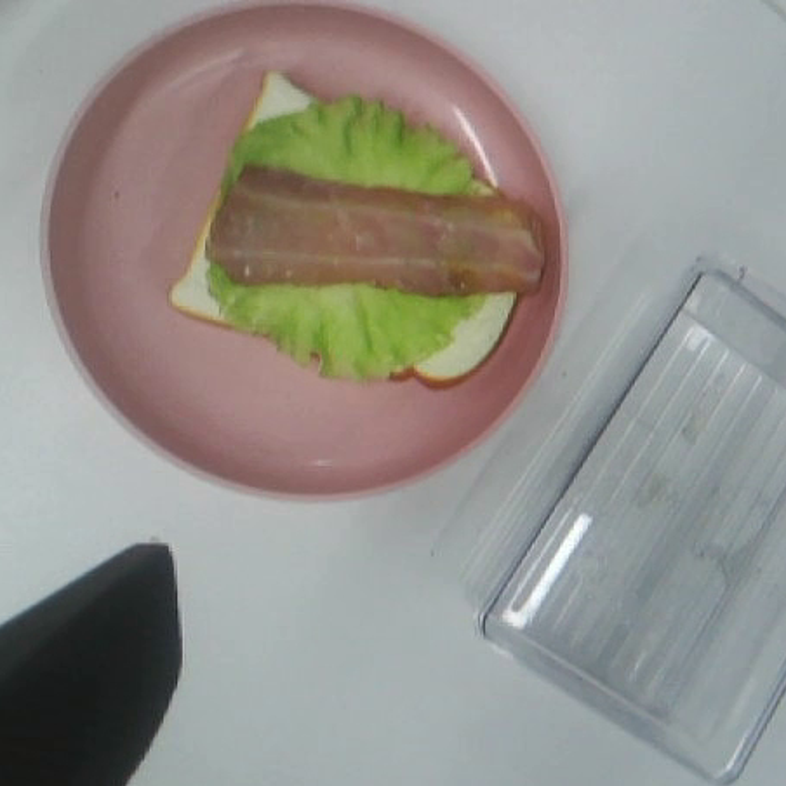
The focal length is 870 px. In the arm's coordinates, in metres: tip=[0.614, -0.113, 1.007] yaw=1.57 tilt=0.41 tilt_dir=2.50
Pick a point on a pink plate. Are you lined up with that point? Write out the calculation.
Pink plate: at (244, 416)
Where the gripper would land: (345, 432)
Offset right in the image ≈ -0.041 m
Offset up in the image ≈ 0.007 m
Image right, in the arm's axes = (cos(yaw), sin(yaw)) = (cos(1.57), sin(1.57)) = (0.001, 1.000)
Image up, in the arm's axes = (-sin(yaw), cos(yaw)) = (-1.000, 0.001)
Move = offset right × image right + offset up × image up = -0.041 × (0.001, 1.000) + 0.007 × (-1.000, 0.001) = (-0.007, -0.041) m
New position = tip + move = (0.614, -0.113) + (-0.007, -0.041) = (0.607, -0.154) m
Length of the move = √((-0.007)² + (-0.041)²) = 0.042 m
Lined up (within 0.02 m)? 0.042 ≥ 0.02, so no
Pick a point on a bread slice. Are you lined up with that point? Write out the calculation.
Bread slice: at (480, 331)
Where the gripper would land: (345, 432)
Offset right in the image ≈ 0.055 m
Offset up in the image ≈ 0.043 m
Image right, in the arm's axes = (cos(yaw), sin(yaw)) = (cos(1.57), sin(1.57)) = (0.001, 1.000)
Image up, in the arm's axes = (-sin(yaw), cos(yaw)) = (-1.000, 0.001)
Move = offset right × image right + offset up × image up = 0.055 × (0.001, 1.000) + 0.043 × (-1.000, 0.001) = (-0.043, 0.055) m
New position = tip + move = (0.614, -0.113) + (-0.043, 0.055) = (0.571, -0.058) m
Length of the move = √((-0.043)² + 0.055²) = 0.070 m
Lined up (within 0.02 m)? 0.070 ≥ 0.02, so no
